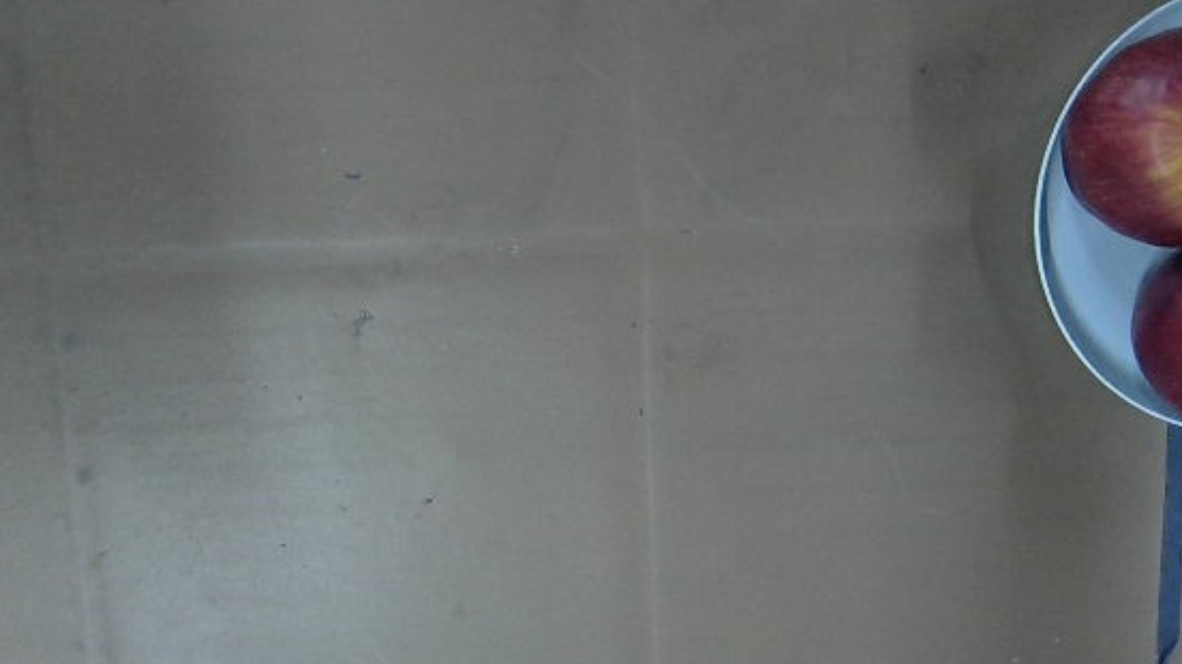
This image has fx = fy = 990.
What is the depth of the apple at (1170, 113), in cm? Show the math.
Actual span: about 7.7 cm
Opposite edges: (1170, 31), (1170, 245)
Span in pixels = 245 - 31 = 214 px
Distance from the camera = focal length * actual span / span in pixels = 990 * 7.7 / 214 = 35.6 cm
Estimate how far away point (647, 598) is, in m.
0.437
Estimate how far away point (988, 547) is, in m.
0.436
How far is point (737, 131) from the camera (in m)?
0.411
